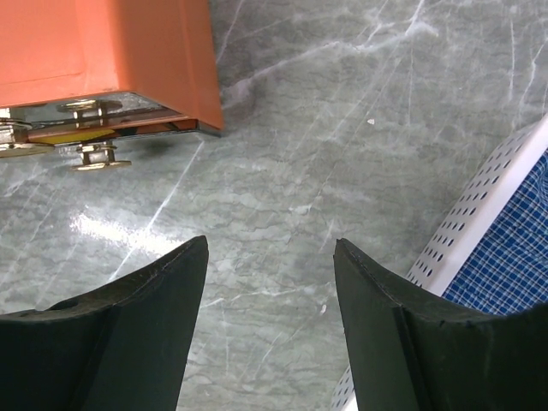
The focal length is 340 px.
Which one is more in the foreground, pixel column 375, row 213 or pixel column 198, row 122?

pixel column 198, row 122

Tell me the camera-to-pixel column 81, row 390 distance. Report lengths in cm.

6.3 cm

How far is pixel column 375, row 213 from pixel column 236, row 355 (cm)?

16.5 cm

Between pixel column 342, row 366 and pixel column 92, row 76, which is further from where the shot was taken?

pixel column 342, row 366

